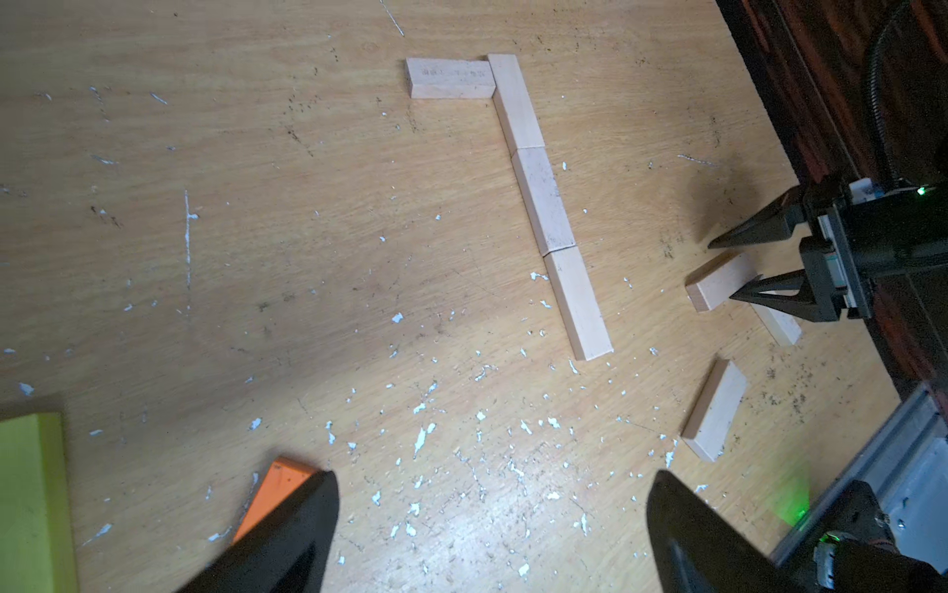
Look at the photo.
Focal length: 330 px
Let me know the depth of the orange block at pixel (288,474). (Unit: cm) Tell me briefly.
Maybe 19.1 centimeters.
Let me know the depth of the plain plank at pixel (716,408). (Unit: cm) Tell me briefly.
Maybe 30.8 centimeters.
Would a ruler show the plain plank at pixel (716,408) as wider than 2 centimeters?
yes
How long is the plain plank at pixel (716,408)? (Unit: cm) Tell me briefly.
I'd say 9.3 centimeters.
